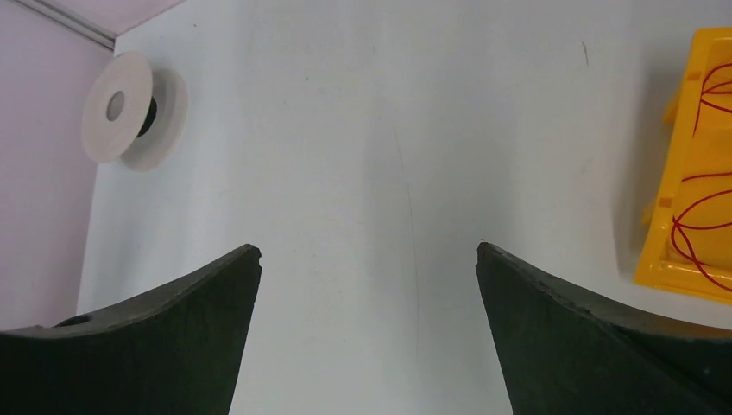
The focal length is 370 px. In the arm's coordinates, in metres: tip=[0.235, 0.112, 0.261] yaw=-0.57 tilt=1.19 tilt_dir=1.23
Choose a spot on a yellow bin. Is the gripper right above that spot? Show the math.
Yellow bin: at (684, 265)
Going straight down, the gripper lands at: (494, 280)
Gap right in the image ≈ 0.145 m
Gap up in the image ≈ 0.007 m
Image right, in the arm's axes = (cos(yaw), sin(yaw)) = (cos(-0.57), sin(-0.57)) = (0.842, -0.540)
Image up, in the arm's axes = (-sin(yaw), cos(yaw)) = (0.540, 0.842)
Move = gap right * image right + gap up * image up = 0.145 * (0.842, -0.540) + 0.007 * (0.540, 0.842) = (0.126, -0.072) m
Goal = tip + move = (0.235, 0.112) + (0.126, -0.072) = (0.361, 0.040) m
Length of the move = sqrt(0.126^2 + (-0.072)^2) = 0.145 m
Lined up (within 0.02 m)? 0.145 >= 0.02, so no
